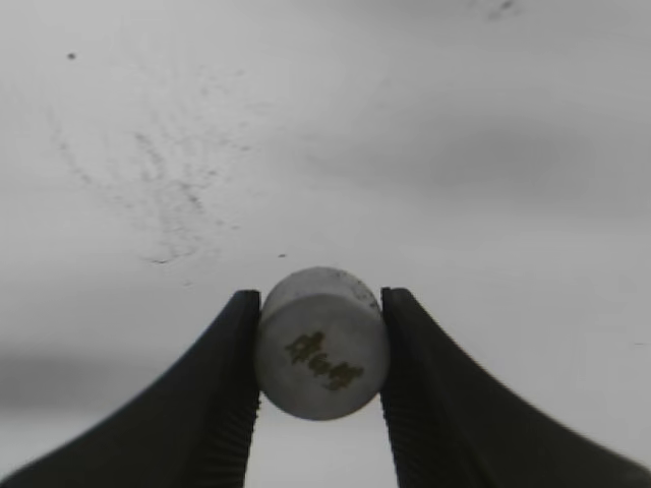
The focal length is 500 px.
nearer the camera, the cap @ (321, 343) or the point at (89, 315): The cap @ (321, 343)
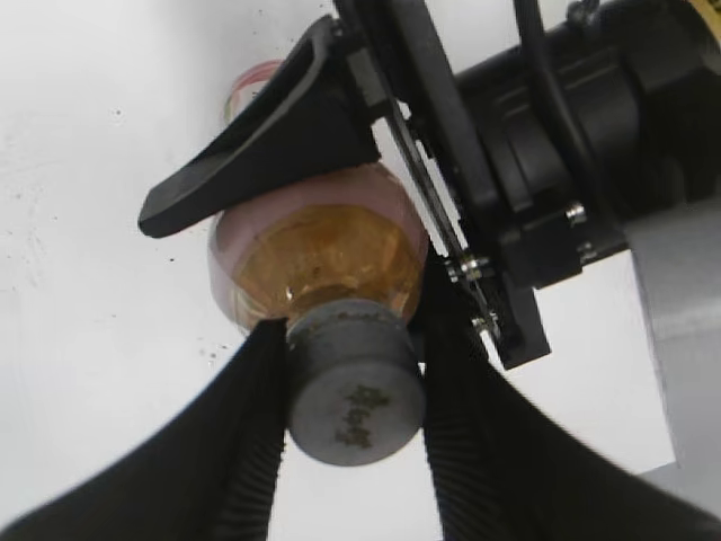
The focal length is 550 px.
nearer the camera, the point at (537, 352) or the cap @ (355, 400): The cap @ (355, 400)
